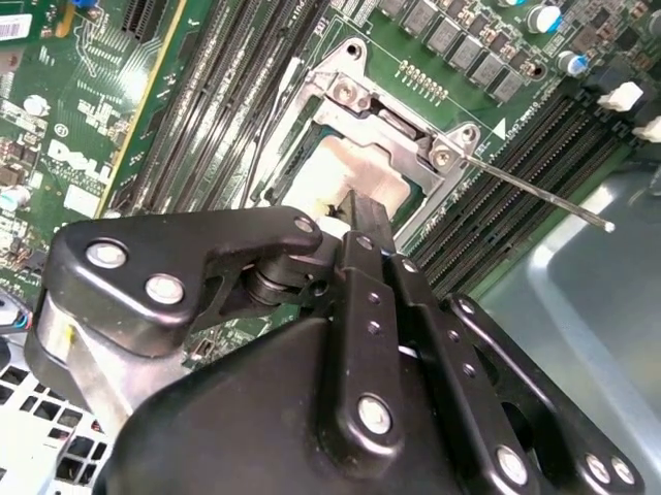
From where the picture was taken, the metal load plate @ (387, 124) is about 156 millimeters away.
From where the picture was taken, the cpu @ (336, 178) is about 166 millimeters away.
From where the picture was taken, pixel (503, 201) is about 178 millimeters away.
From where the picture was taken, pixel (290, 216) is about 115 millimeters away.
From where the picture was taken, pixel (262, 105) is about 156 millimeters away.
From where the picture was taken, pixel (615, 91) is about 141 millimeters away.
